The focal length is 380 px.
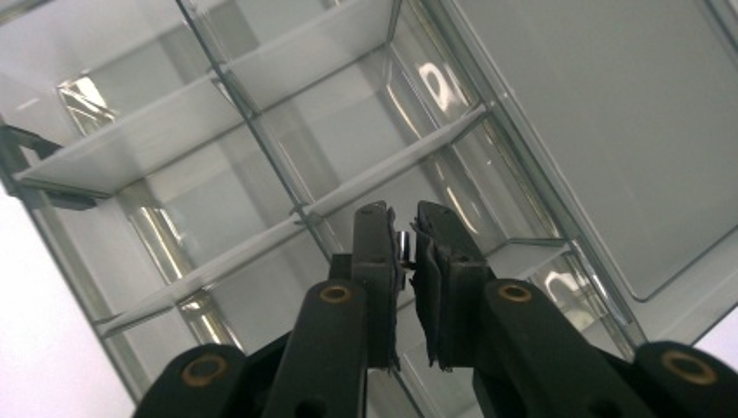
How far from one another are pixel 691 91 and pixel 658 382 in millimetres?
158

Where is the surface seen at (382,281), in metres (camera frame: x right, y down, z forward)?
(0.003, 0.015, 0.076)

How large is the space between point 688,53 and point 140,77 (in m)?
0.22

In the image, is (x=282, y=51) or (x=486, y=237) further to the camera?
(x=486, y=237)

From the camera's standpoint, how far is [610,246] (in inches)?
5.84

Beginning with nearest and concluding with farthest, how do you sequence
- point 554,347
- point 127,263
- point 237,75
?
point 554,347
point 237,75
point 127,263

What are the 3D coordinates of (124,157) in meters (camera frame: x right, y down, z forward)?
(-0.080, -0.017, 0.124)

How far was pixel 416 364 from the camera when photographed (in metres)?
0.15

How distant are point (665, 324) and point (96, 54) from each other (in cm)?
24.8

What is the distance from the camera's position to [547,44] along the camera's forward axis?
0.494 feet

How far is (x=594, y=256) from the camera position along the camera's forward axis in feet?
0.48

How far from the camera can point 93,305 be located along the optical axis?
106 mm

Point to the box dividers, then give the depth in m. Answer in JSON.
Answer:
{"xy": [261, 175], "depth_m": 0.148}

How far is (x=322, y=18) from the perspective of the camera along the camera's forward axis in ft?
0.36

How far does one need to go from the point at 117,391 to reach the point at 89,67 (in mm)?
126

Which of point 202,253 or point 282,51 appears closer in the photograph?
point 282,51

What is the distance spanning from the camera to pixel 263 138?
14.9 centimetres

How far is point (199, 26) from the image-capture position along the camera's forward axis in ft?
0.49
